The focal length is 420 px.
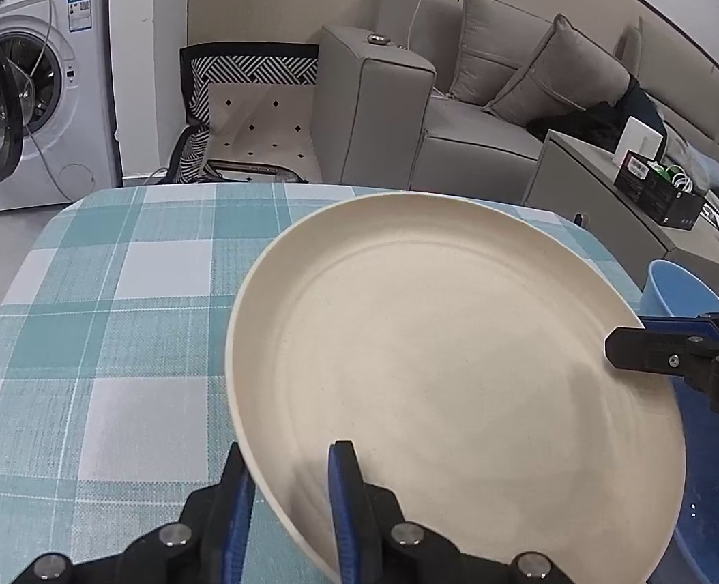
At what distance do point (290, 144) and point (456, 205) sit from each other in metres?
1.600

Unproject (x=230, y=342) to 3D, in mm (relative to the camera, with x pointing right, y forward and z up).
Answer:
(-40, 124, -15)

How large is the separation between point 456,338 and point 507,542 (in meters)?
0.088

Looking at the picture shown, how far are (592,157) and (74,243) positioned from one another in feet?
2.919

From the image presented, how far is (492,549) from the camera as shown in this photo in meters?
0.120

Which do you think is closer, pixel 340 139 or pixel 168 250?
pixel 168 250

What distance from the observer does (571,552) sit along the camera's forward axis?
0.397ft

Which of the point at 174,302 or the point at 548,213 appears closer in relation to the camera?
the point at 174,302

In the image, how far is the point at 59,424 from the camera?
0.194 metres

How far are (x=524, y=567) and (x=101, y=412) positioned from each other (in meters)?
0.239

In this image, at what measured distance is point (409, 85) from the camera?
0.895 m

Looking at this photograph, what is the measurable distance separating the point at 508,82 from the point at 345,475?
1.505 meters

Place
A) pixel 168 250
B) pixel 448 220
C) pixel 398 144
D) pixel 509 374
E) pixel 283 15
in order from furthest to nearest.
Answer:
pixel 283 15 > pixel 398 144 > pixel 168 250 > pixel 448 220 > pixel 509 374

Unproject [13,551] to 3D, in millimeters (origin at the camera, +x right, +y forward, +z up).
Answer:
(-176, 129, -132)

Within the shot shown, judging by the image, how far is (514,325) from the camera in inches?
7.53

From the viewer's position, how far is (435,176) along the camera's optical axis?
1075mm

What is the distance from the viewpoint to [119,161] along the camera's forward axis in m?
1.121

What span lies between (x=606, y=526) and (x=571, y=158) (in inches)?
32.20

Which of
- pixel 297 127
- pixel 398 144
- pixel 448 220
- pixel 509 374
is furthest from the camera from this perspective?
pixel 297 127

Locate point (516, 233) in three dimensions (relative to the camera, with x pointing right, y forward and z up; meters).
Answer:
(0.084, 0.212, 0.032)

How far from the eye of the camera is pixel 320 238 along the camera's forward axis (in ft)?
0.596

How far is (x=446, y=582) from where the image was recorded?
0.196 ft

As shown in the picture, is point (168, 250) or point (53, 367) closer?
point (53, 367)
